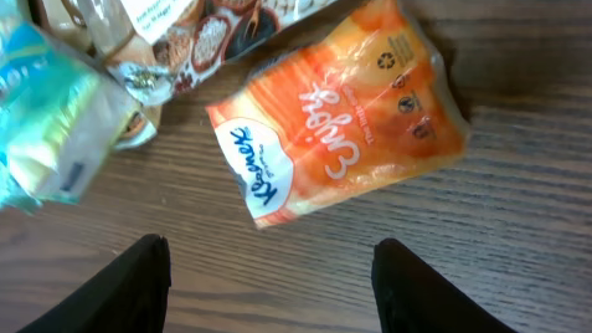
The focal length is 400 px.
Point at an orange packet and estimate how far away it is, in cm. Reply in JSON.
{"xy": [343, 123], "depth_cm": 11.8}
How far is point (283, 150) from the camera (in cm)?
12.7
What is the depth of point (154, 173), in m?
0.198
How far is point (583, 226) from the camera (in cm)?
12.3
